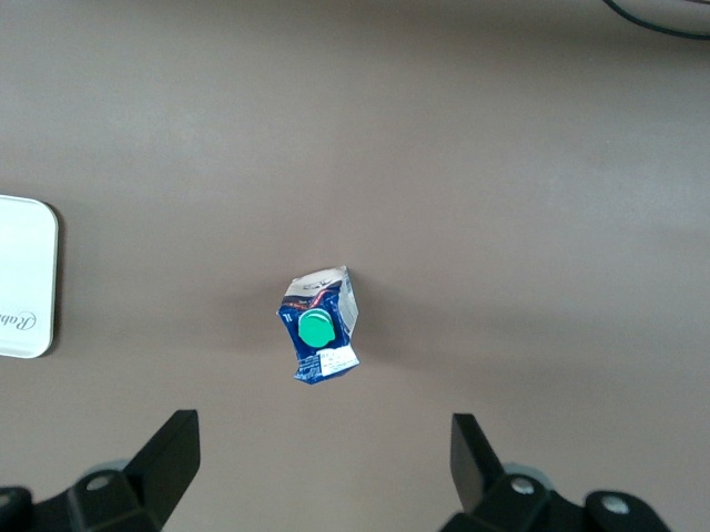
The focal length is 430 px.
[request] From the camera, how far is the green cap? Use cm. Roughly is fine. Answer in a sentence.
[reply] I'd say 39 centimetres.
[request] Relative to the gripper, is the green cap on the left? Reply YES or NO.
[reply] YES
